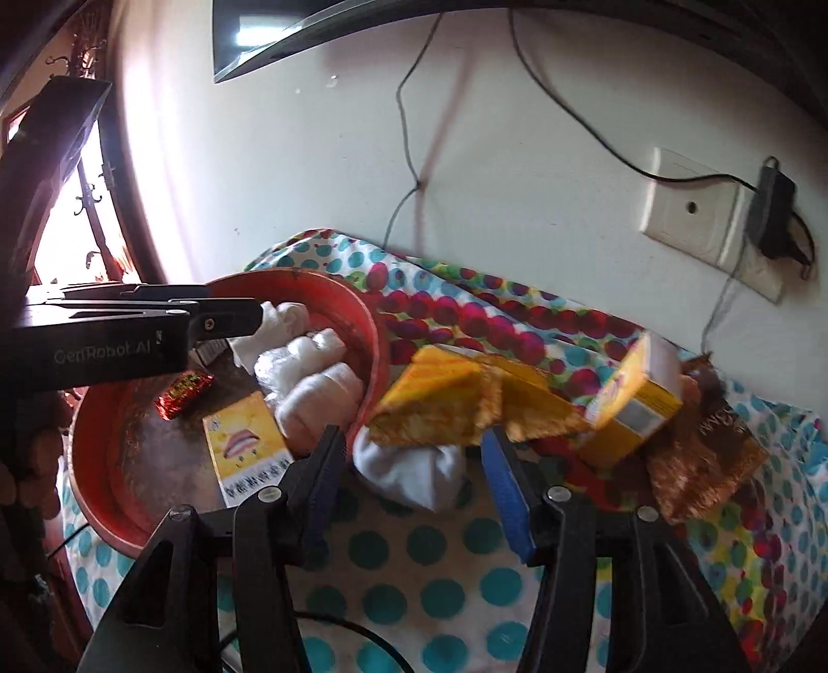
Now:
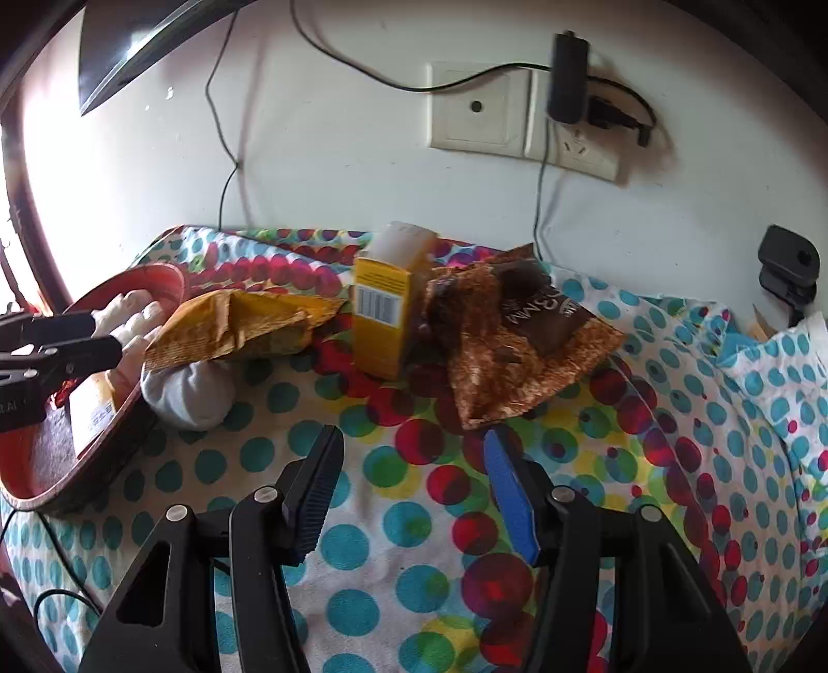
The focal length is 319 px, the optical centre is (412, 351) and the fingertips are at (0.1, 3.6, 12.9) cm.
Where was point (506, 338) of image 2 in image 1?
[702, 450]
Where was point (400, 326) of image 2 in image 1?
[645, 437]
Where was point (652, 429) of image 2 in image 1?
[762, 529]
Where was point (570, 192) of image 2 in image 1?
[739, 303]
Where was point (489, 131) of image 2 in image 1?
[696, 234]
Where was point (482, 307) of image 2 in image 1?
[687, 419]
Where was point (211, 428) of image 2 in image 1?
[438, 508]
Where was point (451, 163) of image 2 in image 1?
[654, 254]
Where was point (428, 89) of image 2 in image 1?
[654, 177]
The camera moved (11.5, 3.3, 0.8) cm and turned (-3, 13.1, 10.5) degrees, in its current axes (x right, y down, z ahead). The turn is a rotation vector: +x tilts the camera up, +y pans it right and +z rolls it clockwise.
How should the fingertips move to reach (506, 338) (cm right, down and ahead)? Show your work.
In image 1: (702, 450)
Lens distortion: too large to triangulate
Depth ≈ 18.2 cm
Right of the camera = (x - centre x) × depth / focal length = (506 - 412) × 18.2 / 319 = 5.4 cm
Down from the camera = (y - centre y) × depth / focal length = (338 - 351) × 18.2 / 319 = -0.7 cm
From the fingertips = (right, down, depth) - fingertips = (5.4, -0.7, 18.2) - (0.1, 3.6, 12.9) = (5.3, -4.3, 5.3) cm
Would the fingertips close on that exact spot? no
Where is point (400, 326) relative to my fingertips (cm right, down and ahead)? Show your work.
In image 1: (645, 437)
Lens distortion: too large to triangulate
Depth ≈ 17.1 cm
Right of the camera = (x - centre x) × depth / focal length = (400 - 412) × 17.1 / 319 = -0.6 cm
Down from the camera = (y - centre y) × depth / focal length = (326 - 351) × 17.1 / 319 = -1.3 cm
From the fingertips = (right, down, depth) - fingertips = (-0.6, -1.3, 17.1) - (0.1, 3.6, 12.9) = (-0.7, -4.9, 4.2) cm
Would the fingertips close on that exact spot? no
